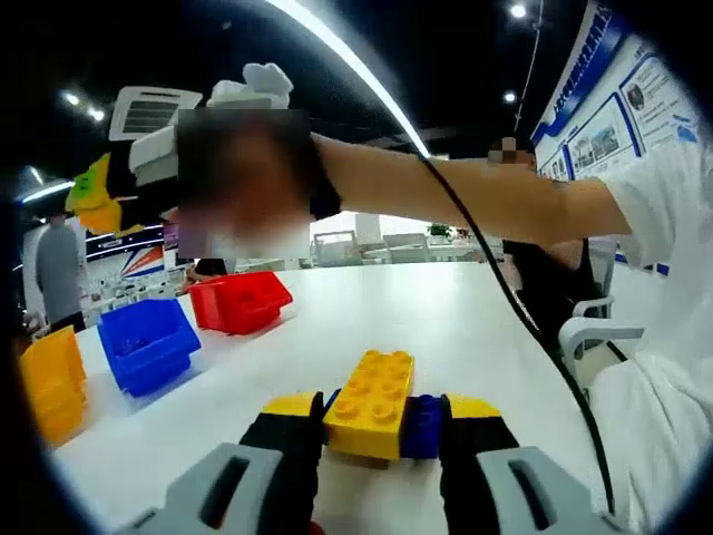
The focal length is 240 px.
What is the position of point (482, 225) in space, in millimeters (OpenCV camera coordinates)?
(91, -49, 176)

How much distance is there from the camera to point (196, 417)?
0.120 m

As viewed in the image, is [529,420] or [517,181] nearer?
[529,420]

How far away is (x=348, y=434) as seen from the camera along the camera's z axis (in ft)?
0.270

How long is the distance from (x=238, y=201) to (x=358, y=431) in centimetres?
14.7

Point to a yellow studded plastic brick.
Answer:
(373, 404)

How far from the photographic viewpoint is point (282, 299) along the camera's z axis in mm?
361

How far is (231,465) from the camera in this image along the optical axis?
42mm

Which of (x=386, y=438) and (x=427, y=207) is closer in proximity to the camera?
(x=386, y=438)

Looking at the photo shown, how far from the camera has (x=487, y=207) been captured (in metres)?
0.166

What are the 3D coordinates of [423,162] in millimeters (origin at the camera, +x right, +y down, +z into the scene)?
(38, -93, 157)

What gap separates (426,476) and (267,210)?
18.0 centimetres

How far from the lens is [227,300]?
285 millimetres

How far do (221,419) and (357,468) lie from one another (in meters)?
0.106

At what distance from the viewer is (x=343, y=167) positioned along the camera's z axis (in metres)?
0.151

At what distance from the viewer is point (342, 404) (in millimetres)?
93

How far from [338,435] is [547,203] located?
22.5cm

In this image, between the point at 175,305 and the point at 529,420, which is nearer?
the point at 529,420

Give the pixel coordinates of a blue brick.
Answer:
(420, 428)
